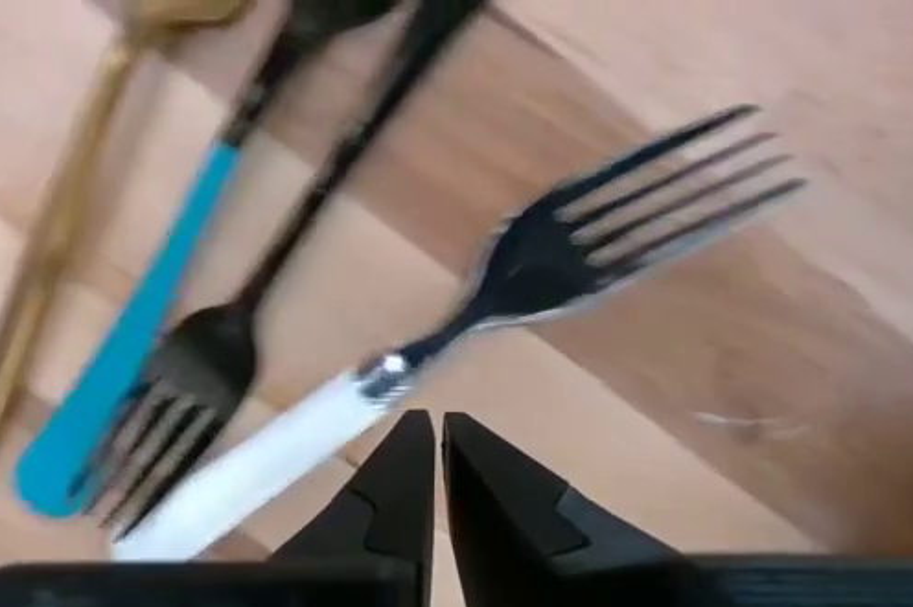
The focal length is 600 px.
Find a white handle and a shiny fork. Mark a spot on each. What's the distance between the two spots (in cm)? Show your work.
White handle: at (251, 475), depth ≈ 15.3 cm
Shiny fork: at (578, 245), depth ≈ 12.3 cm
Gap in the image plane ≈ 9.3 cm
Depth gap = 15.3 − 12.3 = 3.0 cm
Total distance = √(gap in the image plane² + depth gap²) = √(9.3² + 3.0²) = 9.8 cm
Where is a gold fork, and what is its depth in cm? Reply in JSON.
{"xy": [46, 265], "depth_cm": 14.3}
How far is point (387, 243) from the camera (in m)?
0.130
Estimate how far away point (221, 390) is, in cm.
14.6
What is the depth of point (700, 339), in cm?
12.8
